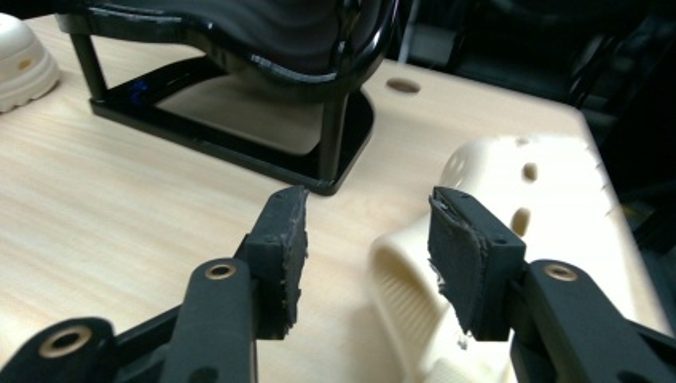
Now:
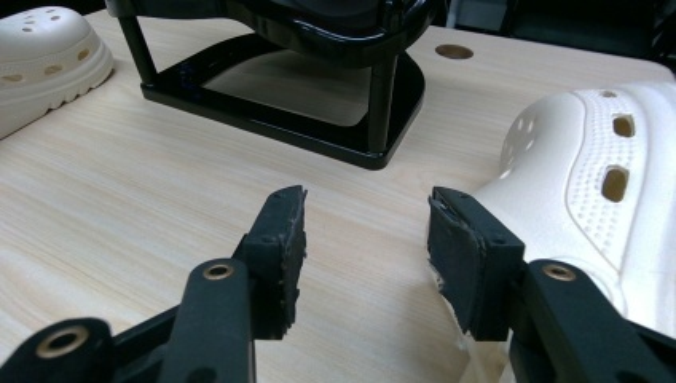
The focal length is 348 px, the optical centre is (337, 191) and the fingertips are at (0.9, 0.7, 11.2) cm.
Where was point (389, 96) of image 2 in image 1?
[340, 129]
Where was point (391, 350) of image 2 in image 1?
[335, 370]
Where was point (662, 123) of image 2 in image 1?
[560, 171]
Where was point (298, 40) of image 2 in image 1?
[257, 74]
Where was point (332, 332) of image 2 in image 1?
[279, 354]
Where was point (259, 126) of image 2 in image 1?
[213, 149]
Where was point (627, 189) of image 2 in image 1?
[528, 226]
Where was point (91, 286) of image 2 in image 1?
[25, 313]
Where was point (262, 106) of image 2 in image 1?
[216, 129]
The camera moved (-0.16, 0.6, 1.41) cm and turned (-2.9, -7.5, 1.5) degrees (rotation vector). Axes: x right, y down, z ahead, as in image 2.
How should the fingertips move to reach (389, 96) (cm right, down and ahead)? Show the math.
In image 1: (340, 129)
Lens distortion: small
Without the rotation = (340, 129) rotated by (2.9, 7.5, -1.5) degrees = (384, 109)
Parallax in y = 109 − 96 = 13 px
Pixels from centre = 109 − 191 = -82 px
Depth = (focal length × move down − pixels from centre × move ahead) ÷ parallax = (348 × 0.6 − (-82) × 1.41) ÷ 13 = (208.8 − (-115.62)) ÷ 13 = 324.42 ÷ 13 = 25.0 cm
Right of the camera = (x − centre x) × depth ÷ focal length = (389 − 337) × 25.0 ÷ 348 = 3.7 cm
Down from the camera = (y − centre y) × depth ÷ focal length = (96 − 191) × 25.0 ÷ 348 = -6.8 cm
Offset = (right, down, depth) − fingertips = (3.7, -6.8, 25.0) − (0.9, 0.7, 11.2) = (2.8, -7.5, 13.8) cm
Would the fingertips close on that exact spot? no
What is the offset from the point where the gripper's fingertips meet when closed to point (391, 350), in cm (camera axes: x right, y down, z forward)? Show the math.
In image 1: (335, 370)
Lens distortion: small
Without the rotation = (335, 370) rotated by (2.9, 7.5, -1.5) degrees = (385, 349)
Parallax in x = 385 − 391 = -6 px, too small to triangulate
Estimated depth ≈ 17.9 cm
Right of the camera = (x − centre x) × depth ÷ focal length = (391 − 337) × 17.9 ÷ 348 = 2.8 cm
Down from the camera = (y − centre y) × depth ÷ focal length = (350 − 191) × 17.9 ÷ 348 = 8.2 cm
Offset = (right, down, depth) − fingertips = (2.8, 8.2, 17.9) − (0.9, 0.7, 11.2) = (1.9, 7.5, 6.7) cm
Would the fingertips close on that exact spot? no
